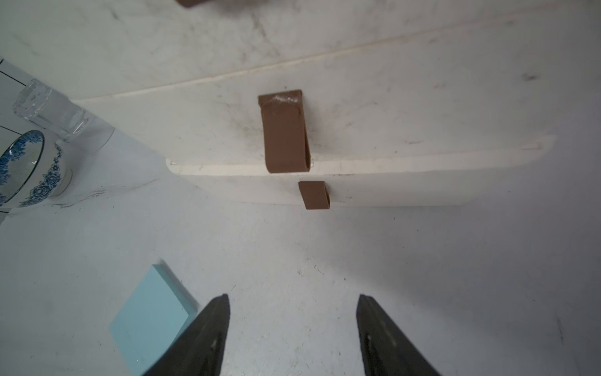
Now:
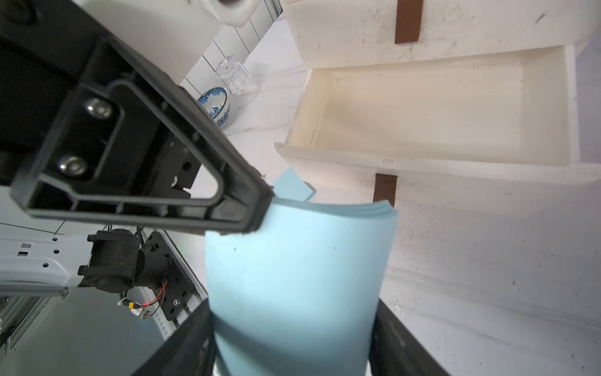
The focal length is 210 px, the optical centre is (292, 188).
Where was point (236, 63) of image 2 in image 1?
[46, 89]
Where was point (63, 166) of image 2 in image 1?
moved
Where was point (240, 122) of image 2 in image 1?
[86, 180]
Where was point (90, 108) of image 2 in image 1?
moved
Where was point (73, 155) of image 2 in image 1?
moved
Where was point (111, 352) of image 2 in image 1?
out of view
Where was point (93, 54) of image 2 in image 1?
moved
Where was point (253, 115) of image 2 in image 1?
[105, 166]
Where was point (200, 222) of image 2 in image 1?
moved
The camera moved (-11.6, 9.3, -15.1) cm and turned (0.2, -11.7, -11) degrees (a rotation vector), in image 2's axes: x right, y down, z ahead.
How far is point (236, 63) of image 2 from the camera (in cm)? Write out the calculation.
Match in image 1: (46, 89)
Lens distortion: small, but non-square pixels can throw off triangulation
Depth ≈ 52.0 cm
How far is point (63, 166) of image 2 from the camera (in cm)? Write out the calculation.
Match in image 1: it moved, so can't triangulate
Depth ≈ 6.9 cm
